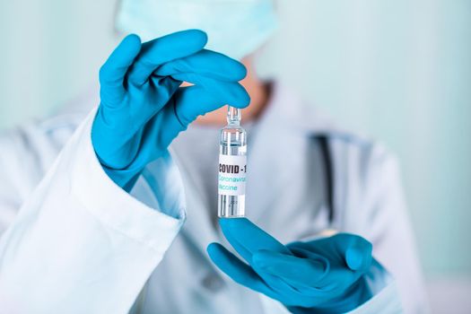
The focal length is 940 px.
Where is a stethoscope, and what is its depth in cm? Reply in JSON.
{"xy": [327, 173], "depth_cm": 80.8}
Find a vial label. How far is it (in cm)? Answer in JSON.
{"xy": [231, 175], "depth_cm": 60.7}
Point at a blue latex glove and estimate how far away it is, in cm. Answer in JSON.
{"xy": [158, 98], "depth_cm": 59.4}
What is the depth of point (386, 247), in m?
0.807
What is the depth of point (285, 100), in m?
0.847
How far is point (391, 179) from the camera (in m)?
0.833
